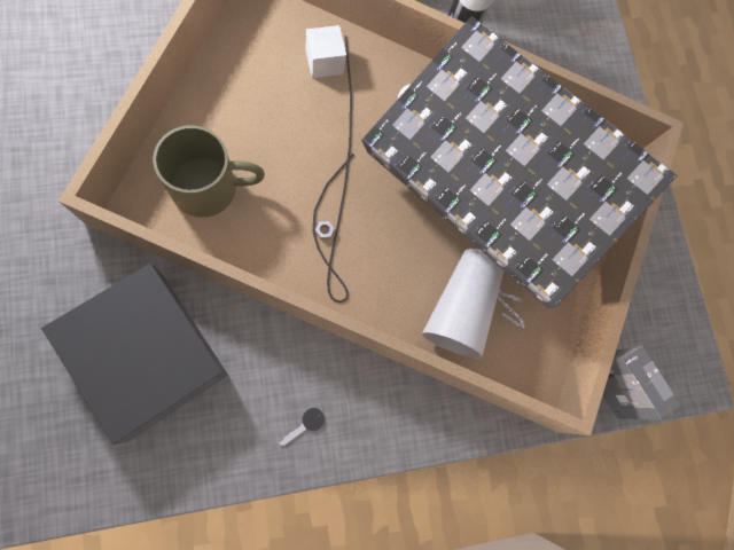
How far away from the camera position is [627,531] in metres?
1.442

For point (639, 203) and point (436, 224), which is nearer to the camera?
point (639, 203)

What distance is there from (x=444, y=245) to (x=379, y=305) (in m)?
0.112

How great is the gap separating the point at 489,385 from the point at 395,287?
16.2 centimetres

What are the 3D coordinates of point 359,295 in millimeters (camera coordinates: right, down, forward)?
(-9, 24, 662)

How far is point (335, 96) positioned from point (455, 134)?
7.81 inches

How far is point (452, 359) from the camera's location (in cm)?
65.8

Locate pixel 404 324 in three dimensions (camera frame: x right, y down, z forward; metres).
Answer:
(0.044, 0.059, 0.660)

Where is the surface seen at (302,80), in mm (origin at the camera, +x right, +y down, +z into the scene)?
(-83, -248, 717)

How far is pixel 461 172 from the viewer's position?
23.25 inches

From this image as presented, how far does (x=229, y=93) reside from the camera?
70.1 centimetres

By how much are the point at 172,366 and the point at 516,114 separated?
1.443 feet

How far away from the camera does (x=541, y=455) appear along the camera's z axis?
57.45 inches

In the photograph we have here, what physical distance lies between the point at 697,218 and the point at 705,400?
3.897 ft

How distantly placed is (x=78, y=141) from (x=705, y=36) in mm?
1965

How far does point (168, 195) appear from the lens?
0.662 m

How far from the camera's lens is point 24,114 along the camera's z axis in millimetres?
666

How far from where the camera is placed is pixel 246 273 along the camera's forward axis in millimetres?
579

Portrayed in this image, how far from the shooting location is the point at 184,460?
0.601 metres
